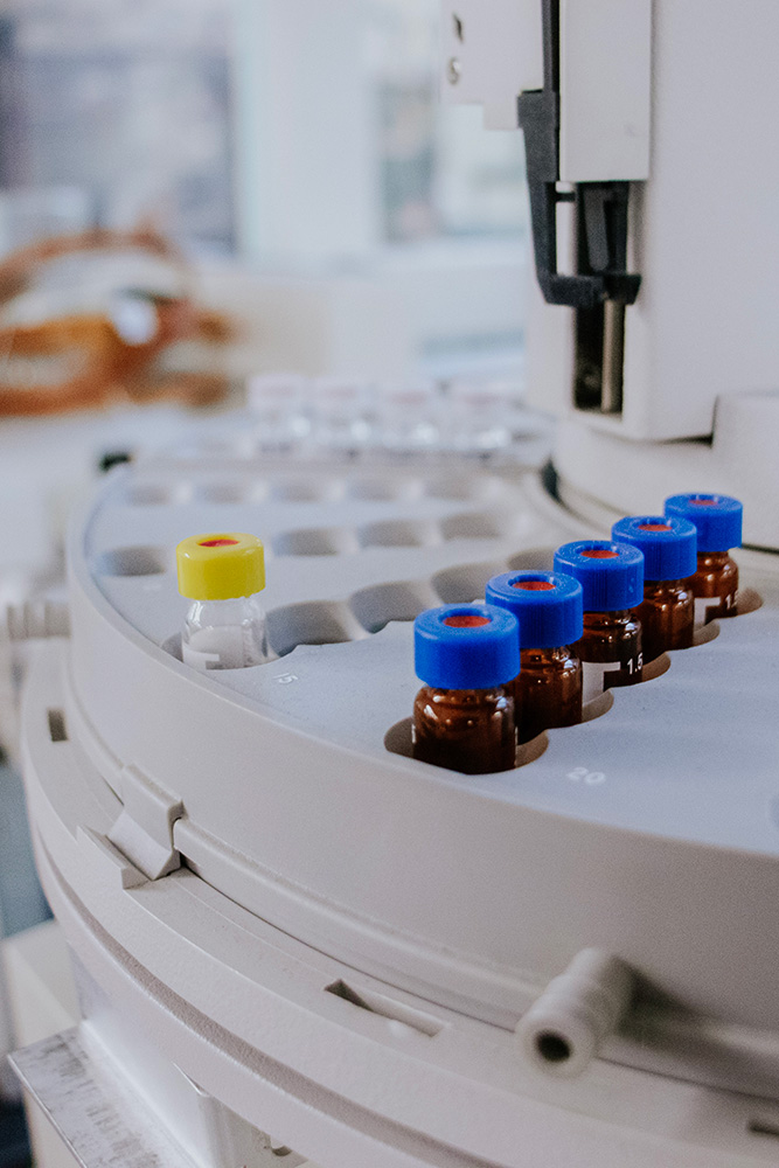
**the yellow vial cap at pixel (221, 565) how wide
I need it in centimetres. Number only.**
1.1

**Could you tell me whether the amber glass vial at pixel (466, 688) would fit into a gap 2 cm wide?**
yes

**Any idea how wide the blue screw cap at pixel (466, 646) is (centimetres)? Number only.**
1.2

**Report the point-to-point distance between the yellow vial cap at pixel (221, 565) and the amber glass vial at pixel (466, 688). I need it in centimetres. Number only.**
4.3

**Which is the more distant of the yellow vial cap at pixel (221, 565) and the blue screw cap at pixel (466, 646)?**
yellow vial cap

